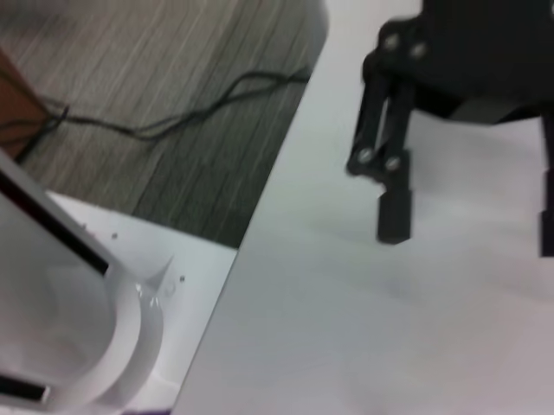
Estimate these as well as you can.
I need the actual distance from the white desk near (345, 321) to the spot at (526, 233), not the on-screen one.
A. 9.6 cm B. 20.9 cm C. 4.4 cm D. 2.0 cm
A. 9.6 cm
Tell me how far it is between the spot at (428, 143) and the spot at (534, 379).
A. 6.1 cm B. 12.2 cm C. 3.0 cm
B. 12.2 cm
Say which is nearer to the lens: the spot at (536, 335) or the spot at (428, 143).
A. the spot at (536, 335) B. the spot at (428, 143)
A. the spot at (536, 335)
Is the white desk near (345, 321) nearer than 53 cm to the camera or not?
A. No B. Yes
B. Yes
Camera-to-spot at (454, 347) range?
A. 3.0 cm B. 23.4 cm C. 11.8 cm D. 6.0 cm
B. 23.4 cm
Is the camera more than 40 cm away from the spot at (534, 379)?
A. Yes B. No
B. No
